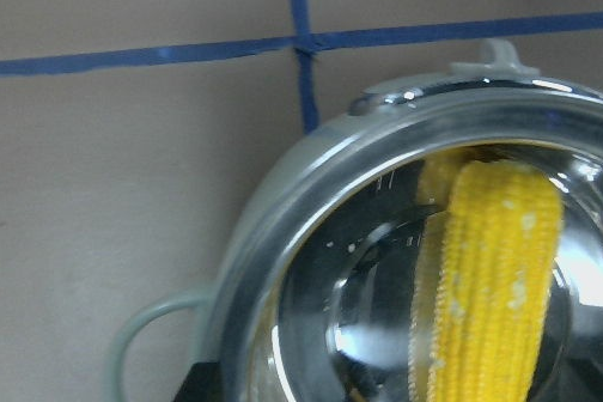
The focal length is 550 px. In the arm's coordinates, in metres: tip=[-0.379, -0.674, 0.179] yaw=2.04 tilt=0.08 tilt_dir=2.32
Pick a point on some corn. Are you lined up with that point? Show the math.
Corn: at (504, 211)
Where the gripper would land: (350, 266)
Offset right in the image ≈ 0.066 m
Offset up in the image ≈ 0.033 m
Image right, in the arm's axes = (cos(yaw), sin(yaw)) = (cos(2.04), sin(2.04)) = (-0.452, 0.892)
Image up, in the arm's axes = (-sin(yaw), cos(yaw)) = (-0.892, -0.452)
Move = offset right · image right + offset up · image up = 0.066 · (-0.452, 0.892) + 0.033 · (-0.892, -0.452) = (-0.059, 0.044) m
Goal = tip + move = (-0.379, -0.674) + (-0.059, 0.044) = (-0.438, -0.630) m
Distance to move = √((-0.059)² + 0.044²) = 0.074 m
Lined up (within 0.02 m)? 0.074 ≥ 0.02, so no
